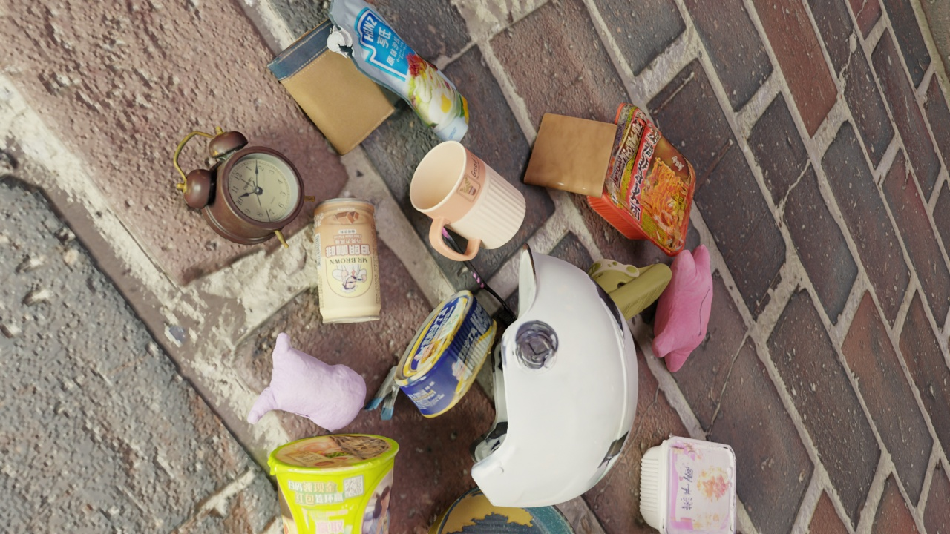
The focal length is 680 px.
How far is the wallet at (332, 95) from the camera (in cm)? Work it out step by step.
Edges: (296, 41), (372, 132)
True size ≈ 12.1 cm
Apparent size = √((372 − 296)² + (132 − 41)²) = 119 px
Distance = focal length × true size ÷ apparent size = 680 × 12.1 ÷ 119 = 69.1 cm
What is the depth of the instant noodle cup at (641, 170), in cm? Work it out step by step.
Edges: (655, 125), (619, 232)
True size ≈ 16.0 cm
Apparent size = √((655 − 619)² + (232 − 125)²) = 113 px
Distance = focal length × true size ÷ apparent size = 680 × 16.0 ÷ 113 = 96.3 cm
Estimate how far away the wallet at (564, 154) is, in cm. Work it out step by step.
Edges: (533, 146), (609, 162)
True size ≈ 10.1 cm
Apparent size = √((609 − 533)² + (162 − 146)²) = 78 px
Distance = focal length × true size ÷ apparent size = 680 × 10.1 ÷ 78 = 88.1 cm
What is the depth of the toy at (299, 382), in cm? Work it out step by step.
Edges: (272, 370), (364, 405)
True size ≈ 9.1 cm
Apparent size = √((364 − 272)² + (405 − 370)²) = 98 px
Distance = focal length × true size ÷ apparent size = 680 × 9.1 ÷ 98 = 63.1 cm
